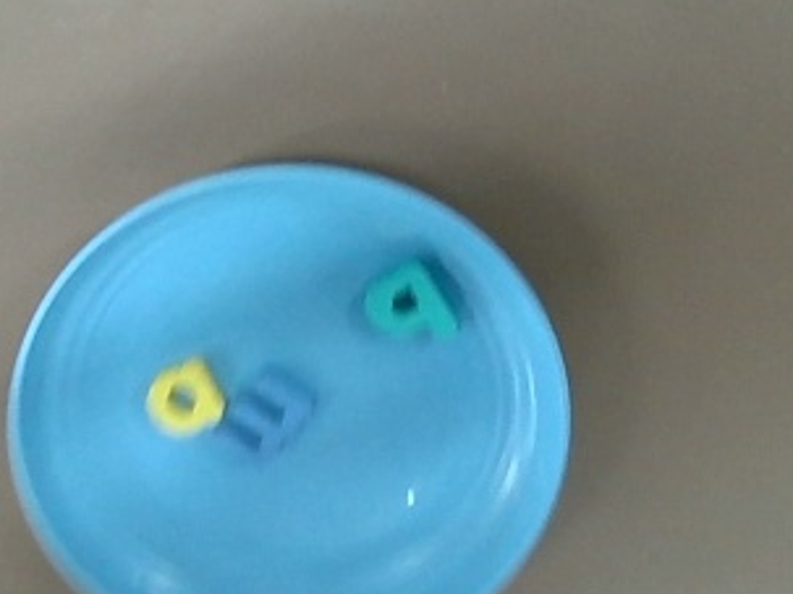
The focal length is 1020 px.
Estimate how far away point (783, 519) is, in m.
0.39
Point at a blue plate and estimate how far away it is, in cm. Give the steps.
Location: (331, 537)
Edges: (9, 421), (569, 421)
Span in pixels = 569 − 9 = 560 px
Actual span ≈ 19.6 cm
Depth = focal length × actual span / span in pixels = 1020 × 19.6 / 560 = 35.7 cm
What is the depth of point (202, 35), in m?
0.34
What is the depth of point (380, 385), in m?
0.37
